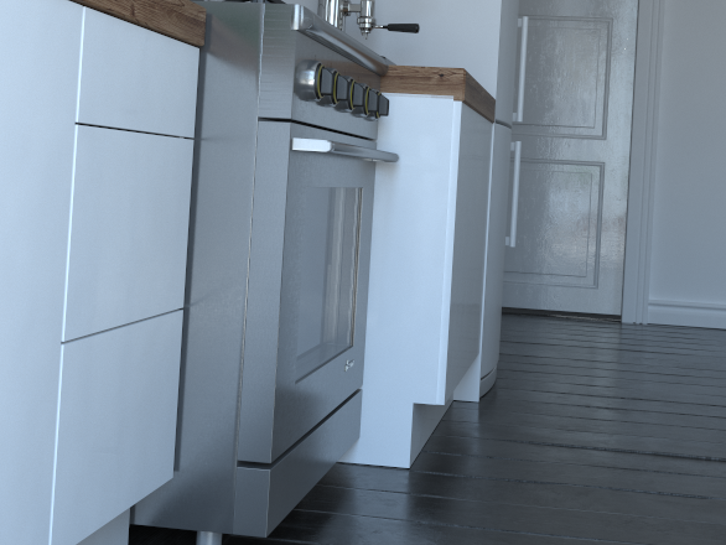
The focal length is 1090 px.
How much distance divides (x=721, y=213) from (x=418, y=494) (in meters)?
3.41

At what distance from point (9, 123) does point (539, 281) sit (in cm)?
441

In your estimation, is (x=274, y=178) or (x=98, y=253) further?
(x=274, y=178)

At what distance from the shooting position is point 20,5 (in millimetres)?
1182

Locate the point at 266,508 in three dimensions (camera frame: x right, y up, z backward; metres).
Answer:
(-0.15, -0.36, -1.76)

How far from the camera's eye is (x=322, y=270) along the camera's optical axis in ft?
6.57

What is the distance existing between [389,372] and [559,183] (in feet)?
10.3

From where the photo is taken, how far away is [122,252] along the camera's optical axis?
150 centimetres

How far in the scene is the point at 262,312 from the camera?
5.69 ft

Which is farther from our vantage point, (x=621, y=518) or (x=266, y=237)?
(x=621, y=518)

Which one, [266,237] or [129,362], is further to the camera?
[266,237]

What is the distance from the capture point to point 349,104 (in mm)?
2019

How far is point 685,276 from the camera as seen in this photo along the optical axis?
5.21 metres

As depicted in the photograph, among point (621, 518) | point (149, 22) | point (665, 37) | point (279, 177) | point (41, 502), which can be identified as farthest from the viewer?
point (665, 37)

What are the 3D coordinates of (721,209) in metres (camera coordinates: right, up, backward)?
(1.73, 0.30, -5.15)

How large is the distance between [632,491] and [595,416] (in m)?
0.72

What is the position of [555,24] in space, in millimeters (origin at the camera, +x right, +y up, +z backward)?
(958, 1236, -5301)

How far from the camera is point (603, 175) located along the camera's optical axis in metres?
5.30

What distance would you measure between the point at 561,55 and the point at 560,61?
0.10ft

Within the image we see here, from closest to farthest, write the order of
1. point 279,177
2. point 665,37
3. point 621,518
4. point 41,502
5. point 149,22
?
1. point 41,502
2. point 149,22
3. point 279,177
4. point 621,518
5. point 665,37

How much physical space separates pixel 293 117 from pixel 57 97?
49 cm

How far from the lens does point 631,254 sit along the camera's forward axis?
5.23m

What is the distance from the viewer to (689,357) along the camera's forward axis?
4.23 metres
